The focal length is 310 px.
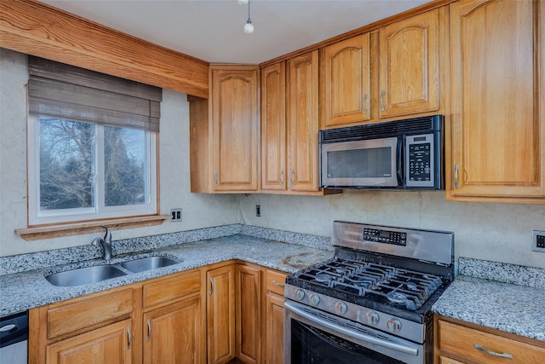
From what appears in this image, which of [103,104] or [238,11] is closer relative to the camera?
[238,11]

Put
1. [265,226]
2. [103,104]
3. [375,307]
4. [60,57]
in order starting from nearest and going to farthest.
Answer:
[375,307], [60,57], [103,104], [265,226]

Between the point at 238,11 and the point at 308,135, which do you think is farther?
the point at 308,135

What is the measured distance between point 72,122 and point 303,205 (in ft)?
5.92

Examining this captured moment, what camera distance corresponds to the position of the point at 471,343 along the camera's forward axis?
1.31m

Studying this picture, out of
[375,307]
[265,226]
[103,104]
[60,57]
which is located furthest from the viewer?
[265,226]

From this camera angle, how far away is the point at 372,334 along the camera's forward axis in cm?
146

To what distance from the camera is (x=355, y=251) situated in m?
2.18

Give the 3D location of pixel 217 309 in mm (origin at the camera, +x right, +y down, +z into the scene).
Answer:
(-392, 911, 2217)

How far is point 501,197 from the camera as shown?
1468 millimetres

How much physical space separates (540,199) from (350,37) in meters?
1.35

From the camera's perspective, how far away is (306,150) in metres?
2.23

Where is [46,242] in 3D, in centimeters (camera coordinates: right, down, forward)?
(-142, 38, 195)

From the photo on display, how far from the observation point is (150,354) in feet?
6.13

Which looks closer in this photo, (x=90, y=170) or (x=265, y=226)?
(x=90, y=170)

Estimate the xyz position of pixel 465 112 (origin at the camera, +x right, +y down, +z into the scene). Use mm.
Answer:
(969, -351, 1562)

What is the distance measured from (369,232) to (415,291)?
2.10ft

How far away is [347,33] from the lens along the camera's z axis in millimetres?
1979

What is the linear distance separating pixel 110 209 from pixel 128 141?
20.8 inches

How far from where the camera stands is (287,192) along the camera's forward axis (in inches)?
92.8

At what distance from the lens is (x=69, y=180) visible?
82.4 inches

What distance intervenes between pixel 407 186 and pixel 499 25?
2.84ft

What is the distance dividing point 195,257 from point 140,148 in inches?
38.9
